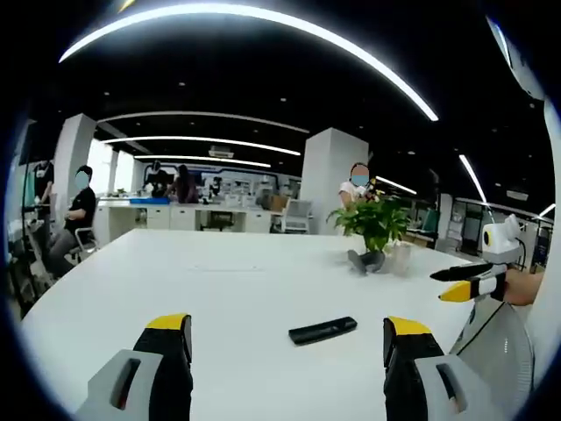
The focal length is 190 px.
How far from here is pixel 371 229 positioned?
0.75m

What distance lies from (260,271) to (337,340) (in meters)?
0.37

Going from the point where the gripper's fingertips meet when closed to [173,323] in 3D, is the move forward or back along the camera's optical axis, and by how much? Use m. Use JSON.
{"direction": "back", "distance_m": 0.044}

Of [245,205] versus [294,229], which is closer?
[294,229]

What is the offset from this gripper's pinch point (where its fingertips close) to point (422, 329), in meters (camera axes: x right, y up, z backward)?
(0.078, -0.008, 0.051)

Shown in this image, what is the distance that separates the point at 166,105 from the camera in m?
2.24

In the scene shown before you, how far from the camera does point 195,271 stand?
0.52 metres

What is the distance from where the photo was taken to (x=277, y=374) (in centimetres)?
21.4

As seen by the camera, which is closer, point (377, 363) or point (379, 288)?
point (377, 363)

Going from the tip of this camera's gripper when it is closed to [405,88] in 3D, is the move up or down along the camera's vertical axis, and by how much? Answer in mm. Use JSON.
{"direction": "up", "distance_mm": 1463}

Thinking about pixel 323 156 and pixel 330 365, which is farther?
pixel 323 156

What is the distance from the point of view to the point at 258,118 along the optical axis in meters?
3.14

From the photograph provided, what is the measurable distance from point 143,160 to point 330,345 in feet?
21.88

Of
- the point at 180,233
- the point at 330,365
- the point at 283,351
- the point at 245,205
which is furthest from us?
the point at 245,205

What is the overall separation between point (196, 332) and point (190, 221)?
8.356 feet

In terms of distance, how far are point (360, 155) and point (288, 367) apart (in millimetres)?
3862

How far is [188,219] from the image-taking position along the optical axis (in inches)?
95.70

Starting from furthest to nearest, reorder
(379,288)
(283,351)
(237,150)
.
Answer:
(237,150), (379,288), (283,351)

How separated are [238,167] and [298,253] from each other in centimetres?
502.7

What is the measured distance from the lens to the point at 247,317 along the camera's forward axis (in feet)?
1.16

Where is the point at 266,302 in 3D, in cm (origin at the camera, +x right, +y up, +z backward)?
(-5.6, -18.4, -42.7)

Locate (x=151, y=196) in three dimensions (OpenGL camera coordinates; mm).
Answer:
(-2652, 579, -2786)

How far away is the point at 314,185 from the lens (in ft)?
11.77

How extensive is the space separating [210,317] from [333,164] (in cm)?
335.3

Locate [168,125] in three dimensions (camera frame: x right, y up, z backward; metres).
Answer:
(-2.859, 2.393, -3.195)

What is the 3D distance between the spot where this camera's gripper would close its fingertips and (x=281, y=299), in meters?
0.35

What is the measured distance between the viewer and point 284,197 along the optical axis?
3.18 meters
